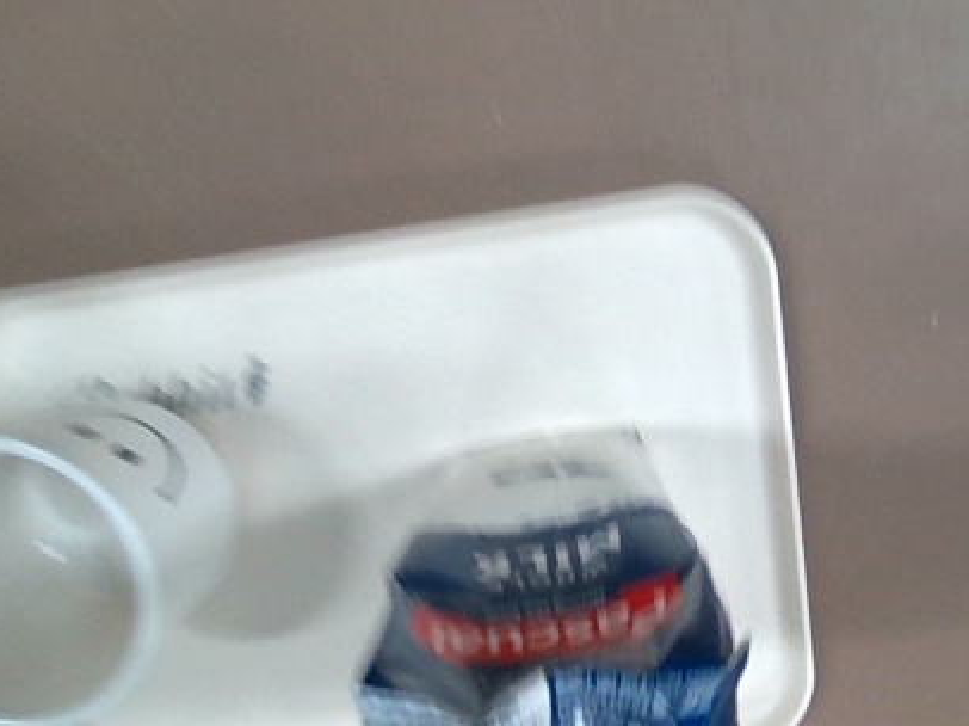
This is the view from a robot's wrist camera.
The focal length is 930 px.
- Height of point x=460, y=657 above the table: 165 mm
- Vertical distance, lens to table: 338 mm
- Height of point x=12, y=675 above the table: 85 mm
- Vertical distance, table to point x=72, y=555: 22 mm
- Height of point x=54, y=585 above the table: 35 mm
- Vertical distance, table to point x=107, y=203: 0 mm
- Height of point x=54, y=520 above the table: 22 mm
